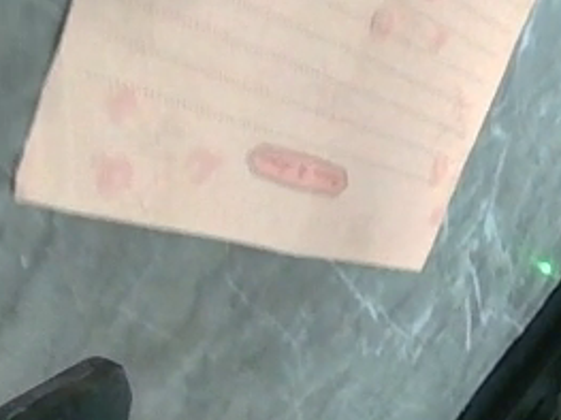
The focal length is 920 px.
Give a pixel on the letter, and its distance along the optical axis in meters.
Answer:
[308,52], 0.216 meters

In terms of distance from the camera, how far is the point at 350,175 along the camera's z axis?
0.241 metres

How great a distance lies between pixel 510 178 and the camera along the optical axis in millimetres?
296

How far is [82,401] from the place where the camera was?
5.05 inches

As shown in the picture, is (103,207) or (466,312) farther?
(466,312)

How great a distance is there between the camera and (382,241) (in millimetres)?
262

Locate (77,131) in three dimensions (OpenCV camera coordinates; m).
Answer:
(-0.039, -0.015, 0.185)

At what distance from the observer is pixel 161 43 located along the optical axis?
19.0cm

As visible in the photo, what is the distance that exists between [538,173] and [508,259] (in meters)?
0.032

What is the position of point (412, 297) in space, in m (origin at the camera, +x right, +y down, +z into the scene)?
(0.042, 0.027, 0.284)

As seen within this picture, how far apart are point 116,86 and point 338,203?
0.250 feet

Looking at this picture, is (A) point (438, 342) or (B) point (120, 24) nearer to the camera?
(B) point (120, 24)

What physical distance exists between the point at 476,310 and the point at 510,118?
70mm

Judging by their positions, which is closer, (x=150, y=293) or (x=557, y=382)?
(x=150, y=293)

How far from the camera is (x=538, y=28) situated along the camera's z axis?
27.7 cm

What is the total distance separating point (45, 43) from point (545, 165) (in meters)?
0.188

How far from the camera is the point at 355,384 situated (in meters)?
0.280

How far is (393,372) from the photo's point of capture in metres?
0.292
